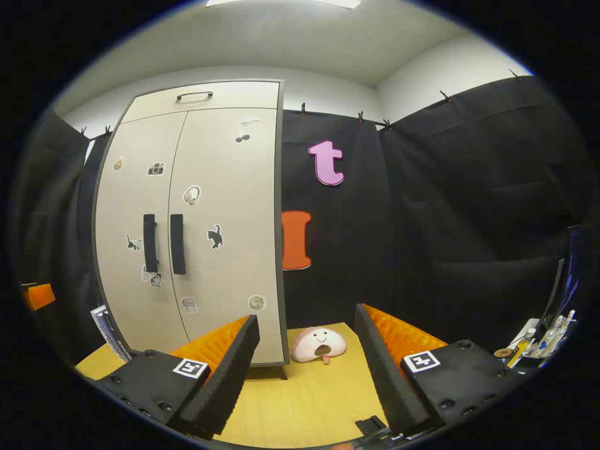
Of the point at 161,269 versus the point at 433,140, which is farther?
the point at 433,140

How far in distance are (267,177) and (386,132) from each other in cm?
107.6

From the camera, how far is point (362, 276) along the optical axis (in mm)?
1071

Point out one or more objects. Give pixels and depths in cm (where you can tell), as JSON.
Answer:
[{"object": "cabinet", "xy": [195, 231], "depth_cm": 42.6}, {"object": "table", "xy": [302, 400]}]

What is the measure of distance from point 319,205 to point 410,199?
20.40 inches

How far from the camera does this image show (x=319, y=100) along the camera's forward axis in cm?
165.6

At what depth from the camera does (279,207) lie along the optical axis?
47.2cm

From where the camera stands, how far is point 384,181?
1.115 m

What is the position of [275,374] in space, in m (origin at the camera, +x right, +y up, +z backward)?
(-0.094, -0.636, -0.544)

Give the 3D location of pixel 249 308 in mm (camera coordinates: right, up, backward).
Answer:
(-128, -238, -451)

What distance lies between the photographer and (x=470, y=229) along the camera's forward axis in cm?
62.8

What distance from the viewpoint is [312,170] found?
1032mm

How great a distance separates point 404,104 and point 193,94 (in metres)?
2.013

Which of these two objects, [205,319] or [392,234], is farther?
[392,234]

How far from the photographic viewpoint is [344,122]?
1.093m

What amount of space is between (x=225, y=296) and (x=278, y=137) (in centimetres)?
48.2

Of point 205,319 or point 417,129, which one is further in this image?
point 417,129

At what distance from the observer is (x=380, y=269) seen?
1.095 meters
